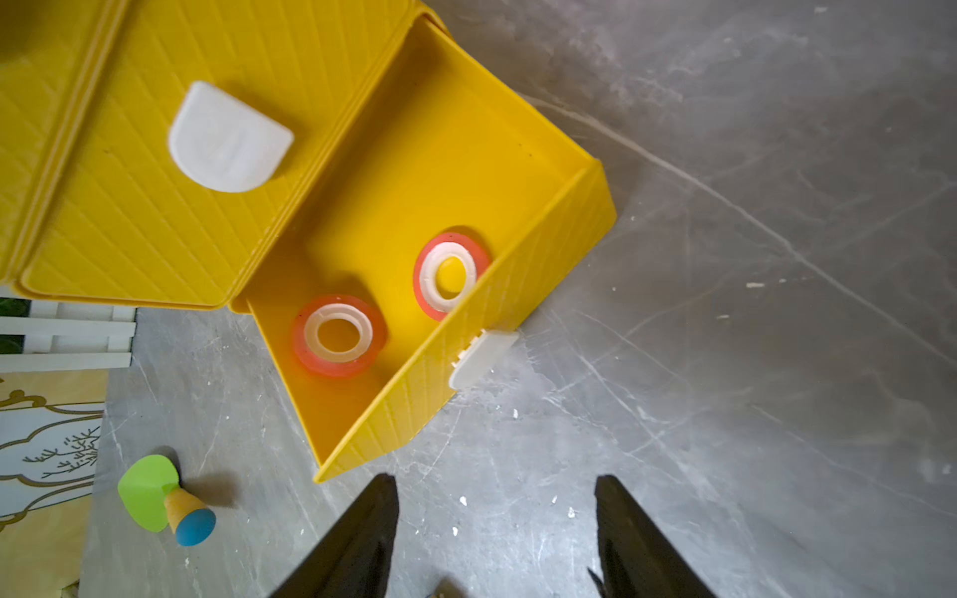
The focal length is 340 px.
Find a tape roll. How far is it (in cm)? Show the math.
Pixel: (337, 364)
Edges: (299, 313), (375, 359)
Span in the image = sqrt((375 - 299)^2 + (359 - 313)^2) = 89 px
Physical span ≈ 5.5 cm
Depth = focal length * physical span / span in the image = 340 * 5.5 / 89 = 21.0 cm
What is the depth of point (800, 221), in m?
0.140
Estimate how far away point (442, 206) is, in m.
0.224
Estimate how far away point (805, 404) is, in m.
0.134
